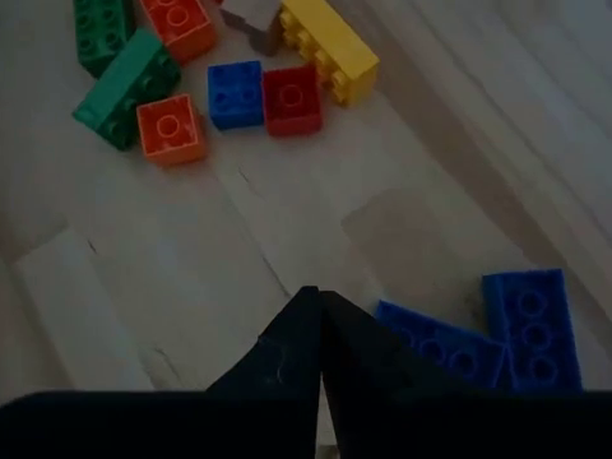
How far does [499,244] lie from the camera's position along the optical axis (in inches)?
9.33

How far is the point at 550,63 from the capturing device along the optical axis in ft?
0.837

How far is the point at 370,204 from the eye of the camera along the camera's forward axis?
243 millimetres

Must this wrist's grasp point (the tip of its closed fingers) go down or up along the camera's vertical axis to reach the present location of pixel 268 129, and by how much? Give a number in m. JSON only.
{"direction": "up", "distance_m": 0.077}

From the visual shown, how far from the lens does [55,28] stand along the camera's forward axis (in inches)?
10.66

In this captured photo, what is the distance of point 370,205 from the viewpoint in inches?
9.58

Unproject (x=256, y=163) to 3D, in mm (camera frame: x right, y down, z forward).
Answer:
(-30, -40, 250)

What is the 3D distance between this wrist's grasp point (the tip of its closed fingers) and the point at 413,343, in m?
0.116

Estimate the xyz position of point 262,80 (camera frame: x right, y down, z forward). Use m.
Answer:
(-0.025, -0.083, 0.231)

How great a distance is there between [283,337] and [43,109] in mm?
270

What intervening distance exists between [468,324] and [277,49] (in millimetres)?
199

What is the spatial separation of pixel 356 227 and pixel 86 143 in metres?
0.178

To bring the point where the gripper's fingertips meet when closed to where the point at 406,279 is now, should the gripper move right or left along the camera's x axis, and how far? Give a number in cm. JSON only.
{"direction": "right", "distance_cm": 5.1}

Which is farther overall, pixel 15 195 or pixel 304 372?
pixel 15 195

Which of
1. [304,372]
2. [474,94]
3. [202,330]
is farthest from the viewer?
[474,94]

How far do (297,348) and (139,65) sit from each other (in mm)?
216

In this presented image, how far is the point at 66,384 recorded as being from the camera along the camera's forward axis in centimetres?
23.0

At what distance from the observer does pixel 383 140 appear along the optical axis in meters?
0.250

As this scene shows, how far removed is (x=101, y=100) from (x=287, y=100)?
0.344 ft

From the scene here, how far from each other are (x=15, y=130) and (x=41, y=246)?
81mm

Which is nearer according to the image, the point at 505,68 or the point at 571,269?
the point at 571,269

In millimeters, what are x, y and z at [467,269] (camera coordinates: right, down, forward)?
(90, 23, 235)

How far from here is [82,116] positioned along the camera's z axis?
0.224 metres

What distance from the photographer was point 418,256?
0.778 ft

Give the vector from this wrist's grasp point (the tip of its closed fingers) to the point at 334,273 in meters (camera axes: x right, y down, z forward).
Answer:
(0.012, 0.006, 0.127)

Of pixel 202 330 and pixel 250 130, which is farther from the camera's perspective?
pixel 250 130

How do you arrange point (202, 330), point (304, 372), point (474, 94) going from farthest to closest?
point (474, 94) → point (202, 330) → point (304, 372)
